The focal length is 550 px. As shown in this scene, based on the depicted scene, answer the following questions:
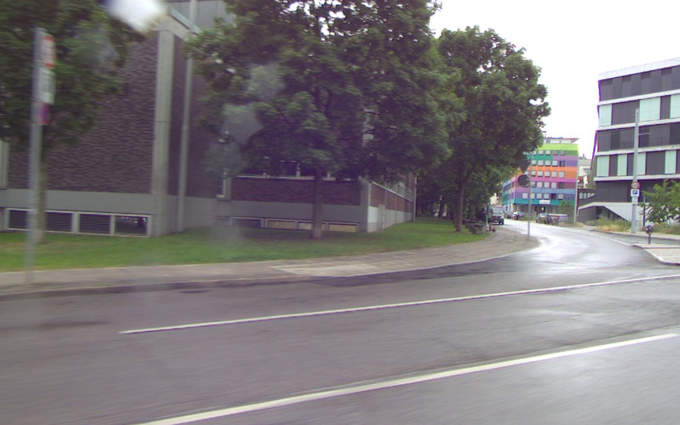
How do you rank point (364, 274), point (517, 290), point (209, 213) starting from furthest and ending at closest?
point (209, 213) → point (364, 274) → point (517, 290)

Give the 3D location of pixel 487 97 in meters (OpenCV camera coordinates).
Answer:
(7.05, -5.32, 27.03)

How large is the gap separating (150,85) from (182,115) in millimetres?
1629

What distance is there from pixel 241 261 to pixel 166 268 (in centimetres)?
226

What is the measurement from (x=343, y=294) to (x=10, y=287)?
5715 mm

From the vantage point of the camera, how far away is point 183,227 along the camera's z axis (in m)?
22.7

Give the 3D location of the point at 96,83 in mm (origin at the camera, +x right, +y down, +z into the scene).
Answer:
(-6991, -3552, 15443)

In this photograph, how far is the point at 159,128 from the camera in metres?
21.0

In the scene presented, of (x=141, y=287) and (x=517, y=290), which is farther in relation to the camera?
(x=517, y=290)

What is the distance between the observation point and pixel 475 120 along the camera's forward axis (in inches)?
1125

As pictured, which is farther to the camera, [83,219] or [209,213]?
[209,213]

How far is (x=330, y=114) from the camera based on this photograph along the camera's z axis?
2151cm

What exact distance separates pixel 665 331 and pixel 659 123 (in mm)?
81188

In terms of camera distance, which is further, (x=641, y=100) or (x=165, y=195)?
(x=641, y=100)

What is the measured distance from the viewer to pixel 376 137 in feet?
74.7

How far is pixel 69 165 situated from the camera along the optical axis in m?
21.7

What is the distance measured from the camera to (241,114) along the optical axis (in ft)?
55.8

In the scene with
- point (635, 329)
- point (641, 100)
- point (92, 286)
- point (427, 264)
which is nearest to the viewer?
point (635, 329)

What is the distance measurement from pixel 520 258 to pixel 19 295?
46.5ft

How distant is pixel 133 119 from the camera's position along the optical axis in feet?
69.8

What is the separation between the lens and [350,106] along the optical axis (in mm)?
17723

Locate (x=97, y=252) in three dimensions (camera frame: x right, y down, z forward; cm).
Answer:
(-610, 97, 1360)

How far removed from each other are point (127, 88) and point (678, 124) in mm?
75690
